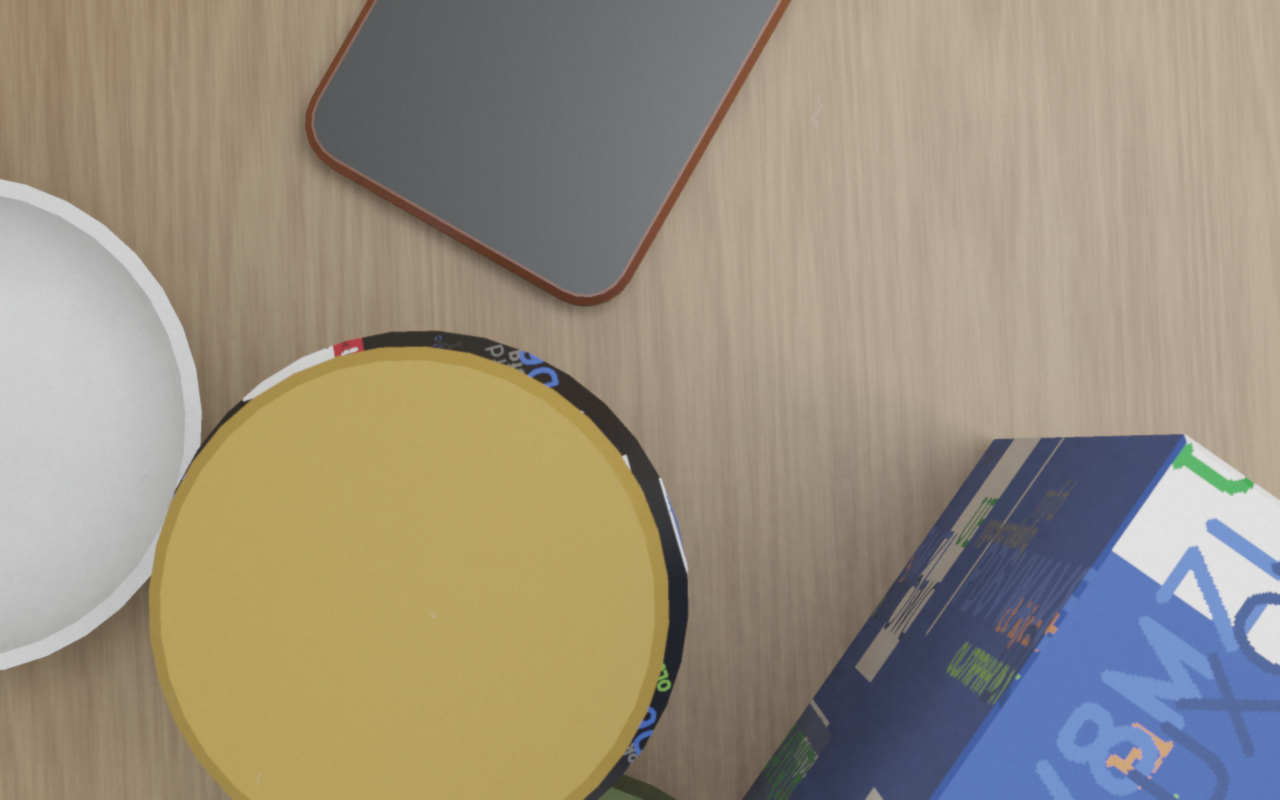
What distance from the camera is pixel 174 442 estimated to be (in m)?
0.45

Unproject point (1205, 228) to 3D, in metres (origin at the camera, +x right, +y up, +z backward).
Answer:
(0.113, 0.034, -0.471)

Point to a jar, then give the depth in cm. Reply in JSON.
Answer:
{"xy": [418, 581], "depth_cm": 33.3}

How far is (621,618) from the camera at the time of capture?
0.33m

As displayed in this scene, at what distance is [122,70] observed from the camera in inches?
18.56

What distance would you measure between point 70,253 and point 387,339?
12.7 centimetres

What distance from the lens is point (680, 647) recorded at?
0.35 m

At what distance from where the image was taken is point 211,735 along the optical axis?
33.3cm

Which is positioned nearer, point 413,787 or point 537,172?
point 413,787

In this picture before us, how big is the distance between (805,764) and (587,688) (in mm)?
98

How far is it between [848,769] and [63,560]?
17.2 centimetres

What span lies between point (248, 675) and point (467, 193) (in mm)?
154

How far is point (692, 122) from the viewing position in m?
0.46

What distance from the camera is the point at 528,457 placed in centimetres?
33.4

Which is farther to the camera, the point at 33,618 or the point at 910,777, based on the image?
the point at 33,618

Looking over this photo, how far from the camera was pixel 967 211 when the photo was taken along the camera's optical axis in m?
0.47

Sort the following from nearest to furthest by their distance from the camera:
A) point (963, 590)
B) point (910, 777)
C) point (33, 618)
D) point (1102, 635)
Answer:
point (1102, 635) < point (910, 777) < point (963, 590) < point (33, 618)

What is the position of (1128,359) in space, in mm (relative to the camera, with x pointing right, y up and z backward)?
(97, 8, -470)
